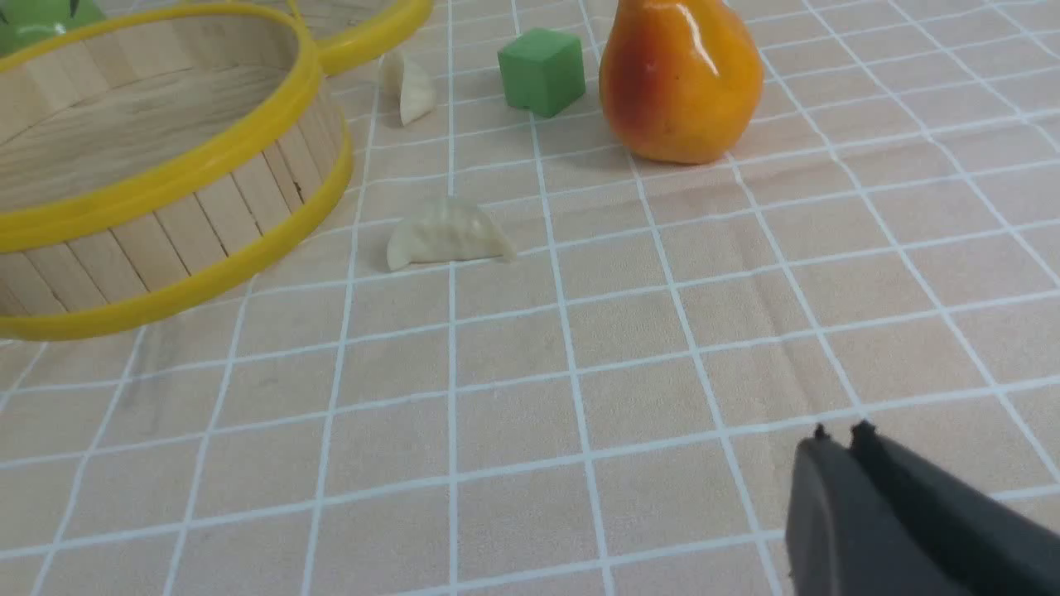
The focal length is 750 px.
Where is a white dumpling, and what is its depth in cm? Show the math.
Location: (450, 233)
Edges: (391, 236), (498, 226)
Apparent size = √((498 - 391)² + (236 - 226)²) = 107 px
Real size ≈ 5.4 cm
Distance = focal length · real size / apparent size = 750 · 5.4 / 107 = 37.9 cm
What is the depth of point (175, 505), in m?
0.277
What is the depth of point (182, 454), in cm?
29.3
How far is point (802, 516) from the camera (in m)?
0.091
